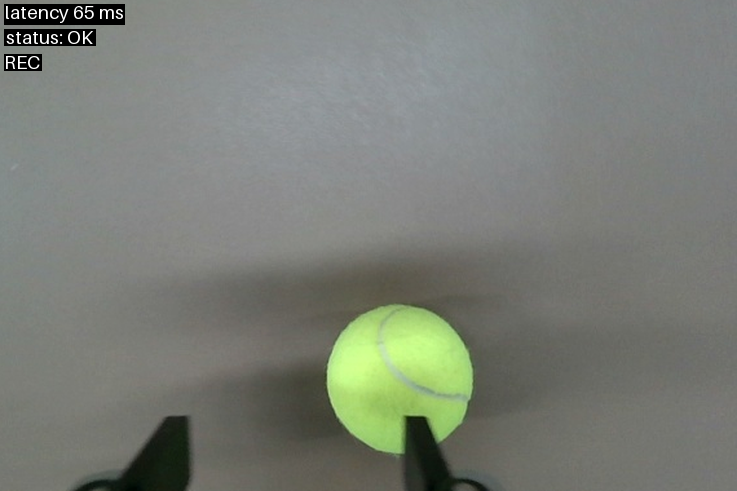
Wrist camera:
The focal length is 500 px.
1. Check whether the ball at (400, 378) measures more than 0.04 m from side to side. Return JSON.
{"value": true}
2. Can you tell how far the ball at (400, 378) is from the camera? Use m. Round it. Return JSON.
{"value_m": 0.18}
